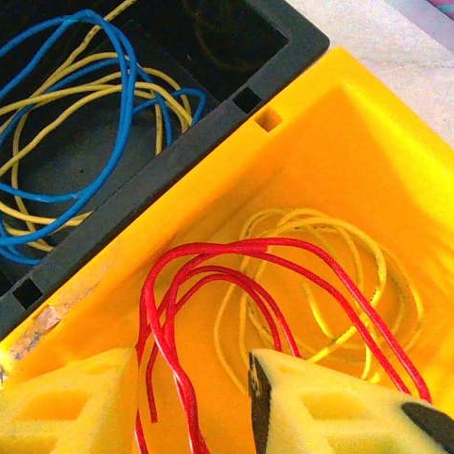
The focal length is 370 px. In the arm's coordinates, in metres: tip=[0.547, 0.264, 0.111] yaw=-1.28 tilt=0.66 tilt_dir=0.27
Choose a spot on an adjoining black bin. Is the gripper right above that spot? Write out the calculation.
Adjoining black bin: at (235, 49)
Where the gripper would land: (191, 339)
Offset right in the image ≈ 0.019 m
Offset up in the image ≈ 0.114 m
Image right, in the arm's axes = (cos(yaw), sin(yaw)) = (cos(-1.28), sin(-1.28)) = (0.287, -0.958)
Image up, in the arm's axes = (-sin(yaw), cos(yaw)) = (0.958, 0.287)
Move = offset right × image right + offset up × image up = 0.019 × (0.287, -0.958) + 0.114 × (0.958, 0.287) = (0.115, 0.015) m
Target = tip + move = (0.547, 0.264) + (0.115, 0.015) = (0.662, 0.279) m
Length of the move = √(0.115² + 0.015²) = 0.116 m
Lined up (within 0.02 m)? 0.116 ≥ 0.02, so no
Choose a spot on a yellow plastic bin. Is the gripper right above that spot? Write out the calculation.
Yellow plastic bin: at (336, 147)
Where the gripper would land: (191, 339)
Offset right in the image ≈ 0.054 m
Offset up in the image ≈ 0.072 m
Image right, in the arm's axes = (cos(yaw), sin(yaw)) = (cos(-1.28), sin(-1.28)) = (0.287, -0.958)
Image up, in the arm's axes = (-sin(yaw), cos(yaw)) = (0.958, 0.287)
Move = offset right × image right + offset up × image up = 0.054 × (0.287, -0.958) + 0.072 × (0.958, 0.287) = (0.084, -0.031) m
Target = tip + move = (0.547, 0.264) + (0.084, -0.031) = (0.631, 0.233) m
Length of the move = √(0.084² + (-0.031)²) = 0.090 m
Lined up (within 0.02 m)? 0.090 ≥ 0.02, so no
